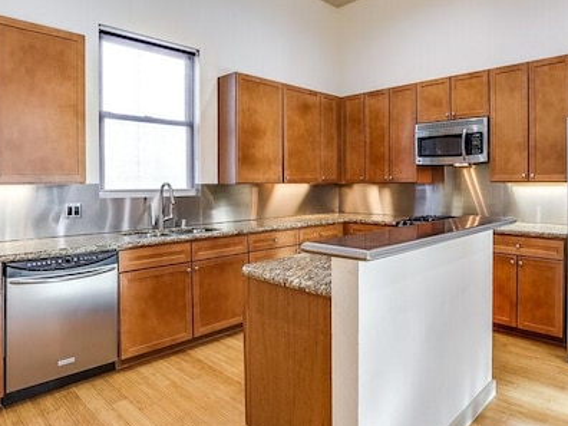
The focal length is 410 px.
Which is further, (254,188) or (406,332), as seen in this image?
(254,188)

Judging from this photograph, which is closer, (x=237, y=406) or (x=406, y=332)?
(x=406, y=332)

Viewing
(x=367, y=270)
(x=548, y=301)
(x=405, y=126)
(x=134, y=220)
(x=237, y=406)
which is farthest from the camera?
(x=405, y=126)

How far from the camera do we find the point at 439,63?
4.48m

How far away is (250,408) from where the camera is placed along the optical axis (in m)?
2.19

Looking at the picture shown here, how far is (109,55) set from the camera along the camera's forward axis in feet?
12.2

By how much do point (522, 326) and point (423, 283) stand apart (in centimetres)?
221

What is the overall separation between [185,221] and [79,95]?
147cm

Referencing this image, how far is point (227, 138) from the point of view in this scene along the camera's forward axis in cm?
427

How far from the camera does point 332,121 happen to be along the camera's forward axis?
16.7ft

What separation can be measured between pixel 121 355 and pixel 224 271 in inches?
39.2

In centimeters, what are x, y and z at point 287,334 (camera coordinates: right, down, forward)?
(3, 55, 191)

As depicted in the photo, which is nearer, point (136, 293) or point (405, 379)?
point (405, 379)

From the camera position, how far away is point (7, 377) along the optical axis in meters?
2.80

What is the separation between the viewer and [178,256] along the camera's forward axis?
349cm

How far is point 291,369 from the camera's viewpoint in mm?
1906

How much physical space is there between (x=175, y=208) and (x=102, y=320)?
4.22 feet

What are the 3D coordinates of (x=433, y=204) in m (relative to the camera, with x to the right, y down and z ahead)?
(1.75, -0.10, 4.62)

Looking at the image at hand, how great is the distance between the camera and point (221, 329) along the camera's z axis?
12.6ft

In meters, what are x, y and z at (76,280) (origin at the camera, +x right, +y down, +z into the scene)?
(-1.37, 0.44, 2.99)

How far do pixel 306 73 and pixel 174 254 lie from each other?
3020 mm

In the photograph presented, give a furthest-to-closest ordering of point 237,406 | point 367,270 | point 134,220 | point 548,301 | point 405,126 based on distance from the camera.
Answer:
point 405,126
point 134,220
point 548,301
point 237,406
point 367,270

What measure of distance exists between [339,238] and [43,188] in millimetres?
2656
